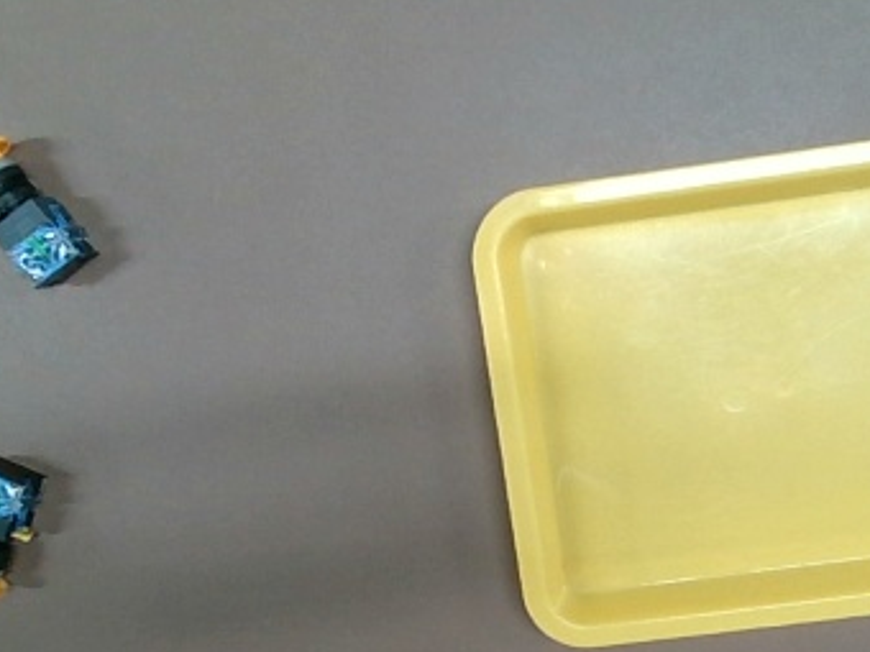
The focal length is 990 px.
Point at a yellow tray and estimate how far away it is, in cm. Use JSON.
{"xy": [794, 384], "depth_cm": 57.1}
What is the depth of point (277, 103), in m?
0.548
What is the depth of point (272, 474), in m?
0.595
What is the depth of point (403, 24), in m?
0.536
